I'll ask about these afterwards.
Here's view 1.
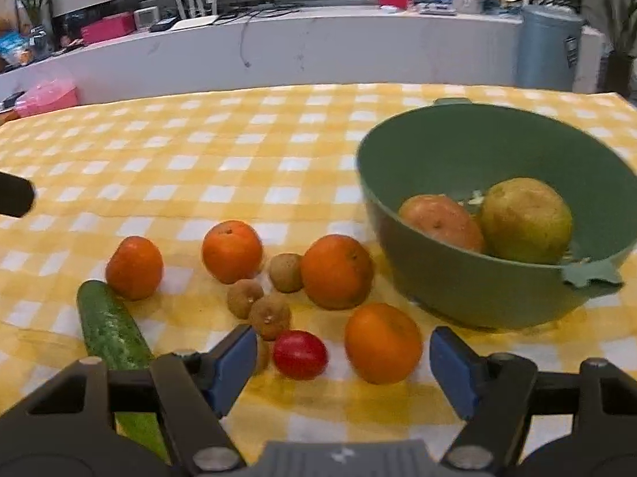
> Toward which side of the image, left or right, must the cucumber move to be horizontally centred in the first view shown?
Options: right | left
right
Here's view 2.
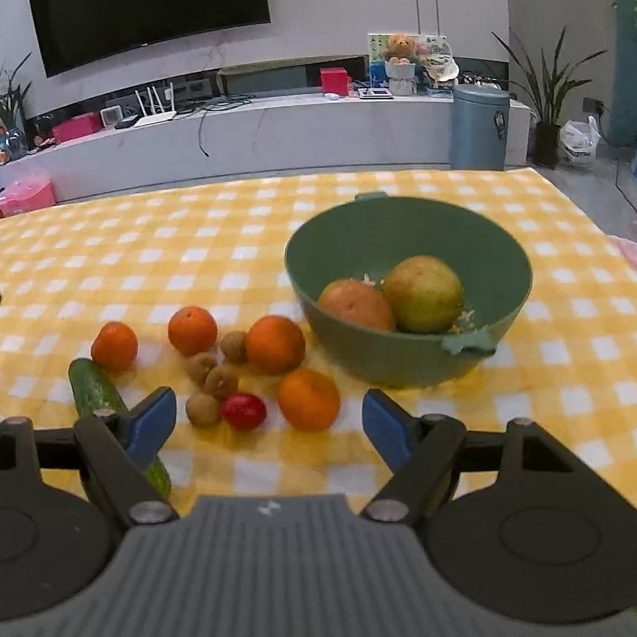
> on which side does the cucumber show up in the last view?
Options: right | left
left
